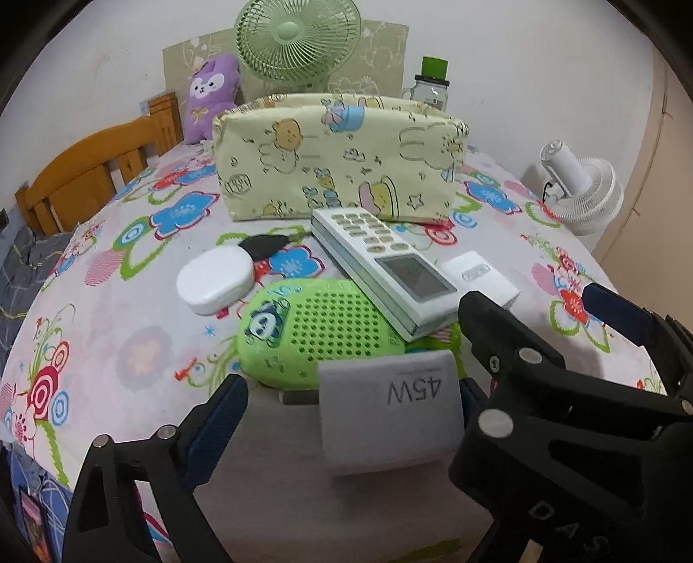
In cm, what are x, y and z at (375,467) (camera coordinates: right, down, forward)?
(0.9, 5.8, 8.1)

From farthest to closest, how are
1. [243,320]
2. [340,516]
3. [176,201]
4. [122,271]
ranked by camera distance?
[176,201], [122,271], [243,320], [340,516]

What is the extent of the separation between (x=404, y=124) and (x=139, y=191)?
39.8 centimetres

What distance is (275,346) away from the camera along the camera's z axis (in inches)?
5.24

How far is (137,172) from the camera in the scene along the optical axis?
1.679 feet

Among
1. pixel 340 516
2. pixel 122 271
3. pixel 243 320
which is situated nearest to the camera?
pixel 340 516

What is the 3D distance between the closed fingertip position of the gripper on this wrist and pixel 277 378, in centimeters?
3.5

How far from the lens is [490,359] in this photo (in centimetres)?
7.5

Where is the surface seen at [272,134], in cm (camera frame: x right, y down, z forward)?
(-5.6, -12.2, 16.1)

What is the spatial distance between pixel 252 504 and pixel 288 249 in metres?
0.171

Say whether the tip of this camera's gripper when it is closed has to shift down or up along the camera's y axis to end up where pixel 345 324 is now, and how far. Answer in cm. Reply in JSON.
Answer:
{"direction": "up", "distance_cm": 2.3}

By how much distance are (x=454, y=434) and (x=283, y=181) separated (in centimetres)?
20.5

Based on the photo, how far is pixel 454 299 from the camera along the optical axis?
0.138 metres

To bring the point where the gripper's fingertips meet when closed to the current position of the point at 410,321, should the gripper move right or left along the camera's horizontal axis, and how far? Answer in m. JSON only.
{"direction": "right", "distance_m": 0.030}

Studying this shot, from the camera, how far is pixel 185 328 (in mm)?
147

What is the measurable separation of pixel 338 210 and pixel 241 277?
0.292ft

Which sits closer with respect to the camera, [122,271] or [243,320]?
[243,320]

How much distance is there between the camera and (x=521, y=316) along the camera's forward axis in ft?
0.541

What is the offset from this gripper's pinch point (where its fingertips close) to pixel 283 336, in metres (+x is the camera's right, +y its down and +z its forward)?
(-0.035, -0.017, 0.007)

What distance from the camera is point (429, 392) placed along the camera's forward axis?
95 mm

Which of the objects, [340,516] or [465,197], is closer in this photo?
[340,516]

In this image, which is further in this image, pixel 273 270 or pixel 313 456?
pixel 273 270

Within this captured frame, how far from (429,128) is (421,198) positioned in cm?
6.2

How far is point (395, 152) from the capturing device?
0.175m

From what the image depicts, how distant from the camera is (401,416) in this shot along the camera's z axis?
3.57 inches

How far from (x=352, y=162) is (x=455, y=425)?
0.184m

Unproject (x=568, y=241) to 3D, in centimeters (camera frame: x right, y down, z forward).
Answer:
(28.0, -7.8, 24.9)
